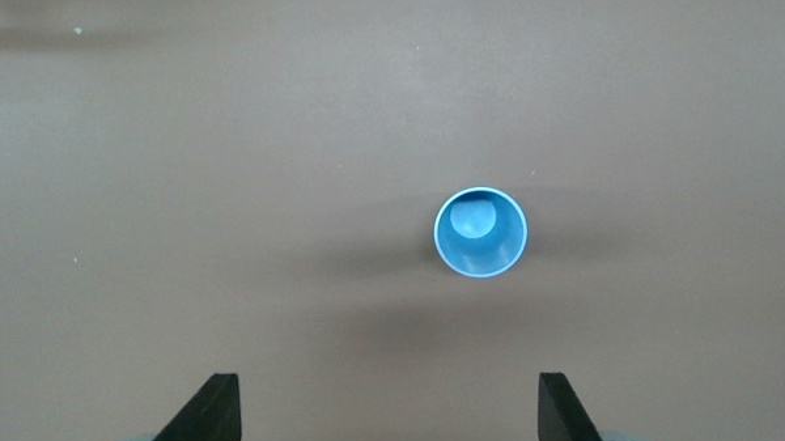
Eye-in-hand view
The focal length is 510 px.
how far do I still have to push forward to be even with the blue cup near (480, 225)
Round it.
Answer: Approximately 37 centimetres.
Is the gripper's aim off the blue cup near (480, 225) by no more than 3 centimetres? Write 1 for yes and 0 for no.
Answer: 0
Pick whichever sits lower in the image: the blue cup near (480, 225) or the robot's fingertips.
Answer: The robot's fingertips.
